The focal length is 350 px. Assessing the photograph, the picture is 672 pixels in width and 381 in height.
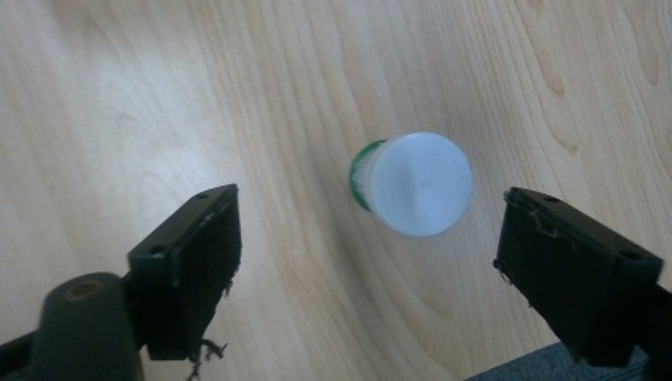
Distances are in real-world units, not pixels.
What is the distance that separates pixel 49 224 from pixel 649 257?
0.728 feet

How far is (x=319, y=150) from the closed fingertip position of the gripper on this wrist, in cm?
7.4

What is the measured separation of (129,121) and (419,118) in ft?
0.48

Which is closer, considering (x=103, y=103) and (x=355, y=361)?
(x=103, y=103)

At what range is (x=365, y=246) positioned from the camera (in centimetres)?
18.6

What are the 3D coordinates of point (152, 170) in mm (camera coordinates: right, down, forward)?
(-90, -10, 170)

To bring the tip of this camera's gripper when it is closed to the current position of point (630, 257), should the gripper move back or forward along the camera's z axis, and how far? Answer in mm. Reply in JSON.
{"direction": "back", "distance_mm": 49}

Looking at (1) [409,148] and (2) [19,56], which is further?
(2) [19,56]

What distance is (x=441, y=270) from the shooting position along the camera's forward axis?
0.19 metres

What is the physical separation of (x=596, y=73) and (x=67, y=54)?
0.28m

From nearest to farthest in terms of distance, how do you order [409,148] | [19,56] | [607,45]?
[409,148] → [19,56] → [607,45]

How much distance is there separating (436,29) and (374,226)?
0.357ft

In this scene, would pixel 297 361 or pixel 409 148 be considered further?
pixel 297 361

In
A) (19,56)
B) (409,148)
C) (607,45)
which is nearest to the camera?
(409,148)

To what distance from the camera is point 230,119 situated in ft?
0.56

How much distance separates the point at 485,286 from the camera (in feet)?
0.65

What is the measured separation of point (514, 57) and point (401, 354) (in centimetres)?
17.6

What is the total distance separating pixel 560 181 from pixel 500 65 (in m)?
0.07

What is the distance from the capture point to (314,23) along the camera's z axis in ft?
0.57

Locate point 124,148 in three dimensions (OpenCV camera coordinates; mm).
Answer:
(-103, -20, 167)

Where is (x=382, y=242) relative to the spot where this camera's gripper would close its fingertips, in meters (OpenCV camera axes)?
(0.017, 0.022, 0.074)

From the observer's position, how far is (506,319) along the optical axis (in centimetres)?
20.0

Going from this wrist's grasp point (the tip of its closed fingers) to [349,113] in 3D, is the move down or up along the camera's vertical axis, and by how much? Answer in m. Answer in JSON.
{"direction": "up", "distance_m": 0.046}

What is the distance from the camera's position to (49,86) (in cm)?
16.1

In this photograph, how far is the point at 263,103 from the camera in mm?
173

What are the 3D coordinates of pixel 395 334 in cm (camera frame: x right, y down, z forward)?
(3.4, 8.0, 19.2)

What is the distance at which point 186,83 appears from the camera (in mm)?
168
